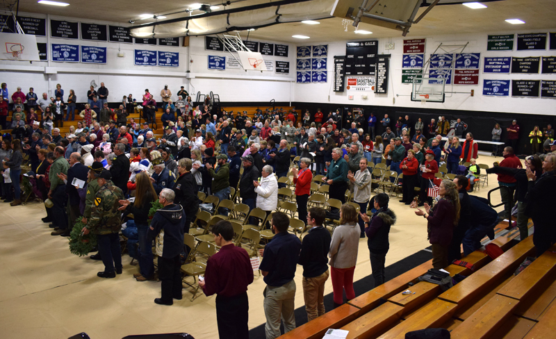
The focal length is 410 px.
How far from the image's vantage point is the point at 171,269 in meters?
5.10

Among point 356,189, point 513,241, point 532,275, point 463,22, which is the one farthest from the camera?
point 463,22

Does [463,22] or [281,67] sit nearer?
[463,22]

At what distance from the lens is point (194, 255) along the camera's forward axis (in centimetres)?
610

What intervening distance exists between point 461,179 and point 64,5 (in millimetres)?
14061

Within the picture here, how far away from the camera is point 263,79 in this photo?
80.2 ft

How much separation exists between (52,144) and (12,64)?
990cm

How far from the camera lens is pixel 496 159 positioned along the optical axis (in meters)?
17.2

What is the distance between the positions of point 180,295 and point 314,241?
2251mm

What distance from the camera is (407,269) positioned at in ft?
20.3

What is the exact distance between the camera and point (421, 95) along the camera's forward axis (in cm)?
2064

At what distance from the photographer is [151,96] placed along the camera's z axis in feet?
61.0

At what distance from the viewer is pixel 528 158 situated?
593cm

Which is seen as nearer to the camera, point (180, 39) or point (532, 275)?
point (532, 275)

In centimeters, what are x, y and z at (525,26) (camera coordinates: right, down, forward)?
(973, -563, 1602)

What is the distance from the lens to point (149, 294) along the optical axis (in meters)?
5.45

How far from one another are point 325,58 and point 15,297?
21.9m

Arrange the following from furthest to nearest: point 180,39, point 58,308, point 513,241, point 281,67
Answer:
1. point 281,67
2. point 180,39
3. point 513,241
4. point 58,308

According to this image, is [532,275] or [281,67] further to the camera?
[281,67]

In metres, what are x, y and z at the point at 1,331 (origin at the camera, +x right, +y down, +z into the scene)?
(-3.11, 1.83, 4.60)

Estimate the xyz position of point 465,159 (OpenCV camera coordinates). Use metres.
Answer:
(5.44, -0.29, 11.84)

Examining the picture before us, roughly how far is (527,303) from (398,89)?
18.8 m

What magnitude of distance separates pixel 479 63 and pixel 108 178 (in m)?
18.0
